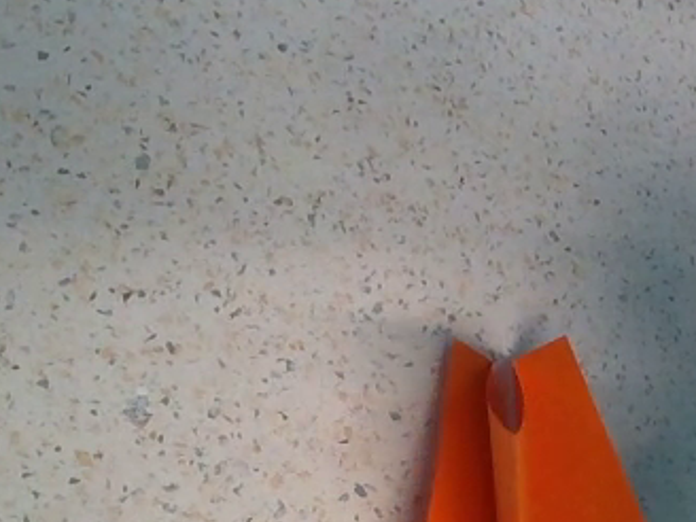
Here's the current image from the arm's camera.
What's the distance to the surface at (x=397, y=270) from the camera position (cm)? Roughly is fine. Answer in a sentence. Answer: The depth of the surface at (x=397, y=270) is 28 cm.
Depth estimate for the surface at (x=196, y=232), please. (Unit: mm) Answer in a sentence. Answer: The camera is separated from the surface at (x=196, y=232) by 246 mm.
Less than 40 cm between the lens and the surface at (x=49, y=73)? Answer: yes
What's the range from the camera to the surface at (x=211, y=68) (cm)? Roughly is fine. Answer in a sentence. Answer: The depth of the surface at (x=211, y=68) is 26 cm.
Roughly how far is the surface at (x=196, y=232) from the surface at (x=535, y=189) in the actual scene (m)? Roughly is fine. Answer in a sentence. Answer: The surface at (x=196, y=232) and the surface at (x=535, y=189) sit about 0.13 m from each other.
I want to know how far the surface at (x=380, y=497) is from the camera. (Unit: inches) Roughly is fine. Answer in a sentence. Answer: The surface at (x=380, y=497) appears at a camera distance of 10 in.
